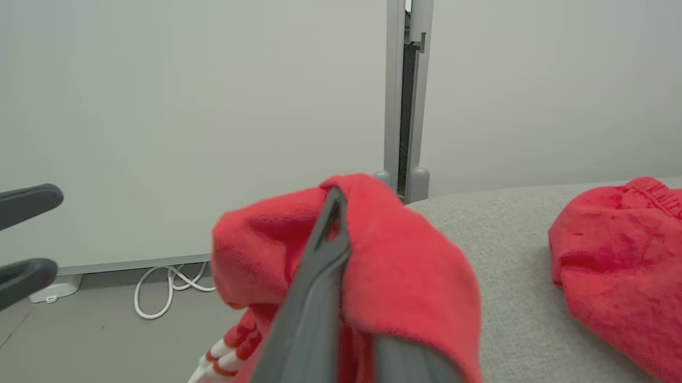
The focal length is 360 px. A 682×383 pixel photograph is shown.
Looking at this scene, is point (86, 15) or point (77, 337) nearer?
point (86, 15)

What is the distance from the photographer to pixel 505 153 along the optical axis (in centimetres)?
73.3

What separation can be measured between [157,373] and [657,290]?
2.327 feet

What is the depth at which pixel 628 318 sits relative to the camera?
7.76 inches

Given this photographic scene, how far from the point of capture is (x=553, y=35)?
0.615 m

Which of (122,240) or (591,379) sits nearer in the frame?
(591,379)

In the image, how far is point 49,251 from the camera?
73.4 centimetres

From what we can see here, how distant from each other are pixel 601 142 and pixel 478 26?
0.398 m

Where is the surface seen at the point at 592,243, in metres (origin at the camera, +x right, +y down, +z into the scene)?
(0.168, 0.035, 0.233)

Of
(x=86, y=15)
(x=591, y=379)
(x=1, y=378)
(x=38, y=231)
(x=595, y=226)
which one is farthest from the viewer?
(x=38, y=231)

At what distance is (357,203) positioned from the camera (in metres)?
0.086

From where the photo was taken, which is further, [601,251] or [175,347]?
[175,347]

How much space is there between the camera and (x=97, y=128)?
2.050 feet

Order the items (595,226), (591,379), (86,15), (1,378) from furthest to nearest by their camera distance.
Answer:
(1,378), (86,15), (595,226), (591,379)

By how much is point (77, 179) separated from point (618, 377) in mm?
805

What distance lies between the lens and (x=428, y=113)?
0.673 m

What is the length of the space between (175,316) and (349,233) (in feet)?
2.546

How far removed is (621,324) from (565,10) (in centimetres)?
60.4

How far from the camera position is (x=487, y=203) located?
40.5cm

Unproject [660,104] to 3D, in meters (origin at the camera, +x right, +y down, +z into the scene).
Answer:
(0.674, -0.183, 0.703)

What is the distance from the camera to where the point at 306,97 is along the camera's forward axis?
24.99 inches

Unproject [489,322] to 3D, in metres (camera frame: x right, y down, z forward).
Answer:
(0.107, 0.095, 0.259)

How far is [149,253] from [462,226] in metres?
0.660
